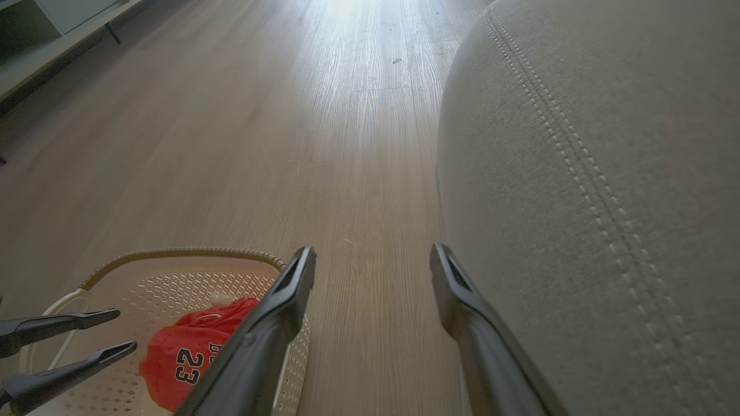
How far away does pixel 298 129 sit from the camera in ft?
2.539

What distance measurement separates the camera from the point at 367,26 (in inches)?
45.87

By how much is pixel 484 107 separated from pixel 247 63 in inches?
43.52

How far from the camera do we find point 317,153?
69.7 cm

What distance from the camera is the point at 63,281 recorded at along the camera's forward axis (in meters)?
0.555

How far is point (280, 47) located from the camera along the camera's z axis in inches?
44.85

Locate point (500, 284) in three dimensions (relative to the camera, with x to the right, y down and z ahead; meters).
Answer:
(0.086, 0.051, 0.188)

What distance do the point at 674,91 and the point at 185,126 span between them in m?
1.024

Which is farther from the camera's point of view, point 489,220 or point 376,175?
point 376,175

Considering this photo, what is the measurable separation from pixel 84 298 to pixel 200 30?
1520mm

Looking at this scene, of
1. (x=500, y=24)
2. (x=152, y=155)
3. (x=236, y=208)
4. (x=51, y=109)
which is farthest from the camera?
(x=51, y=109)

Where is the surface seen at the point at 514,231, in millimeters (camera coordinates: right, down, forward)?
(92, 16, 181)

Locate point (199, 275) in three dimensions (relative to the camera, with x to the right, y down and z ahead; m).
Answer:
(-0.215, 0.087, 0.362)

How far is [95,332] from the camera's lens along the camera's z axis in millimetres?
352

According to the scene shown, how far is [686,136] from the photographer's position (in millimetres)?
128

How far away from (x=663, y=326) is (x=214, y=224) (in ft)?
2.156

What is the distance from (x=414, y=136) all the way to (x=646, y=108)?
57.0 centimetres

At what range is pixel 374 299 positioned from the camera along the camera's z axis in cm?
45.9

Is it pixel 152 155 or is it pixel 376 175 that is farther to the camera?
pixel 152 155

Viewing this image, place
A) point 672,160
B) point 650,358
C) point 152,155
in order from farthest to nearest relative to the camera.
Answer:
point 152,155
point 672,160
point 650,358

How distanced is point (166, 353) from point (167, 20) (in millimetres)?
1962

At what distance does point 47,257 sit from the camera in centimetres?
60.1
